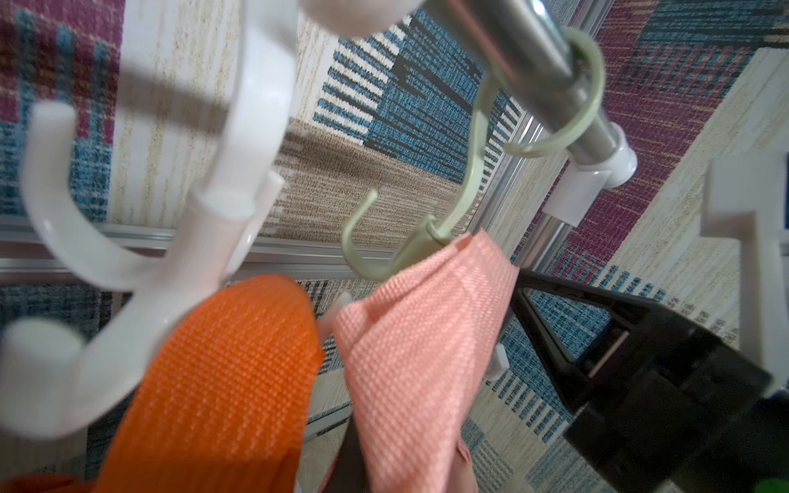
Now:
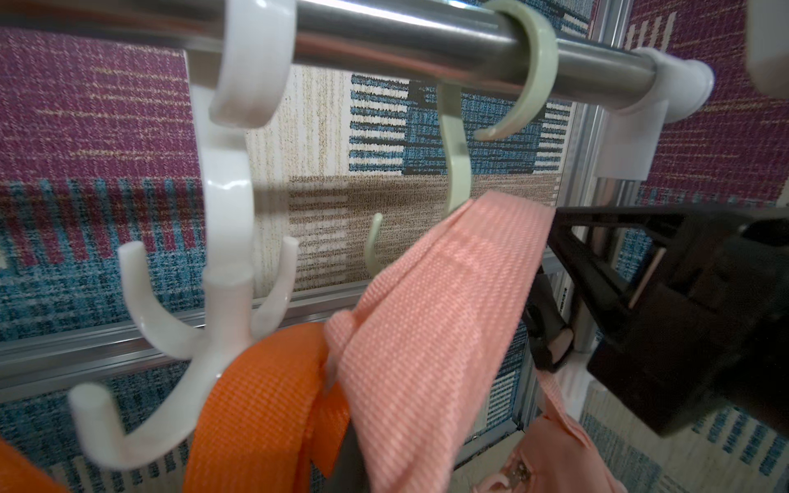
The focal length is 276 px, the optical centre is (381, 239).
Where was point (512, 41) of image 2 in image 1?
[569, 72]
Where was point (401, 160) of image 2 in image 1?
[366, 130]
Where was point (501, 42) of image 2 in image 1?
[560, 73]
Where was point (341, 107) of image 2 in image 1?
[325, 45]
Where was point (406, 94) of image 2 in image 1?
[391, 64]
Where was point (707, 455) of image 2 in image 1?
[515, 427]
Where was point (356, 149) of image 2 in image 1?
[326, 100]
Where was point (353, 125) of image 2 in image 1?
[331, 71]
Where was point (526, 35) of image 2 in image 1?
[577, 77]
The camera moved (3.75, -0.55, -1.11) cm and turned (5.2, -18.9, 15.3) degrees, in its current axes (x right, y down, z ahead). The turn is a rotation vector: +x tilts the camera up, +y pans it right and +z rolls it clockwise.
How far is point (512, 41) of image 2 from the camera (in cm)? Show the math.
In image 1: (569, 72)
Lens distortion: small, but non-square pixels can throw off triangulation
Estimated depth ≈ 9.2 cm
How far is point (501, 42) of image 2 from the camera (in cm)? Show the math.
In image 1: (560, 73)
Lens distortion: small, but non-square pixels can throw off triangulation
Estimated depth ≈ 9.1 cm
